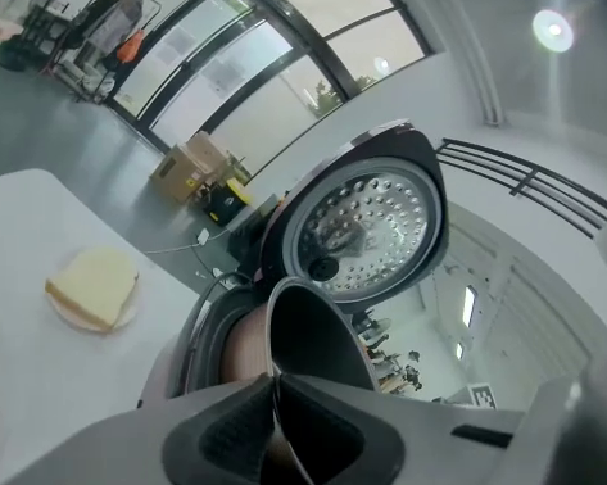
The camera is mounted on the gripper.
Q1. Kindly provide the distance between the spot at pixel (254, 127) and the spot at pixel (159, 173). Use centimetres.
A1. Around 145.4 cm.

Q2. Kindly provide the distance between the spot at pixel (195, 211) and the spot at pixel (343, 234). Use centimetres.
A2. Around 237.4 cm.

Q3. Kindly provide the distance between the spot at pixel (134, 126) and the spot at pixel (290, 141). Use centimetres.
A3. Around 230.2 cm.

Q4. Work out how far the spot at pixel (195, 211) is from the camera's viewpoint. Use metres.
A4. Around 2.168 m.

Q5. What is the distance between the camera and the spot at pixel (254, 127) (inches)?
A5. Around 101.1 in.

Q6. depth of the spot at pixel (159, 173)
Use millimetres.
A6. Around 1771 mm.

